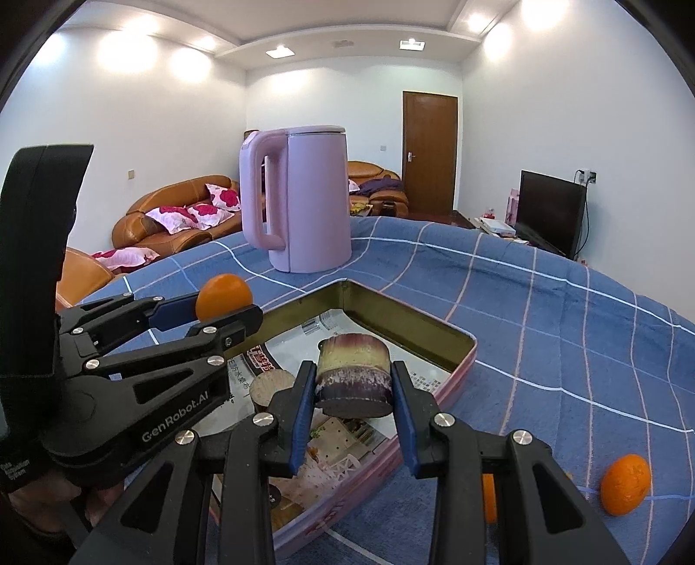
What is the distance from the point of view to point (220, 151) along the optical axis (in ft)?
10.400

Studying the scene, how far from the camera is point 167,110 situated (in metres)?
1.956

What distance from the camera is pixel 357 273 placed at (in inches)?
15.12

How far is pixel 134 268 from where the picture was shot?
1049 mm

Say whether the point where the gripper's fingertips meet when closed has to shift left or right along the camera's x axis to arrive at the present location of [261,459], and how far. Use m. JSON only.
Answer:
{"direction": "left", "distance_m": 0.025}

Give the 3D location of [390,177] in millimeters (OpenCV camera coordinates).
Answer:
(576, -1738, 3513)

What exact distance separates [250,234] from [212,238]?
6.530ft

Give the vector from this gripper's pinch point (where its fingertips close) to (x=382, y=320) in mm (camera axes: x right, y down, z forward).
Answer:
(29, -16, 123)

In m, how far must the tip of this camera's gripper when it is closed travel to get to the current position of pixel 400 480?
0.081

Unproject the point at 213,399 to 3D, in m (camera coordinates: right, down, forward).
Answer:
(-0.054, 0.040, 0.090)

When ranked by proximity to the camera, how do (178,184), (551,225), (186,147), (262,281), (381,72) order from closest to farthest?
(262,281), (551,225), (178,184), (186,147), (381,72)

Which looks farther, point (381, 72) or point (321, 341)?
point (381, 72)

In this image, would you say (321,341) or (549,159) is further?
(549,159)

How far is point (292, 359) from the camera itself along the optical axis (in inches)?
8.94

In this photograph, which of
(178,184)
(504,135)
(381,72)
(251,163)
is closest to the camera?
(251,163)

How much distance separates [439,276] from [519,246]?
13.3cm

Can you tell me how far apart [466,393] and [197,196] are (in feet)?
10.382

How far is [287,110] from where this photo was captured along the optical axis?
3452 mm

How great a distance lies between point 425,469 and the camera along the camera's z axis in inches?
2.37

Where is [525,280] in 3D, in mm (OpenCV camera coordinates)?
(230, -24, 296)

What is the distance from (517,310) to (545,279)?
64 mm

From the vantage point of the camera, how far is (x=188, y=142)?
2486 millimetres

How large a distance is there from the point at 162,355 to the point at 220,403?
3.1 centimetres

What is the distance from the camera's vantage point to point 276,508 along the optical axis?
0.115 meters

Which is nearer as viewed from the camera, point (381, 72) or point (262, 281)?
point (262, 281)

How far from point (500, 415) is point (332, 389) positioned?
152 mm

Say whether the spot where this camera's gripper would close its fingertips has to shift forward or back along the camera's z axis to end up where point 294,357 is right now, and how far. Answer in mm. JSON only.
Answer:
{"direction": "forward", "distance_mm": 99}
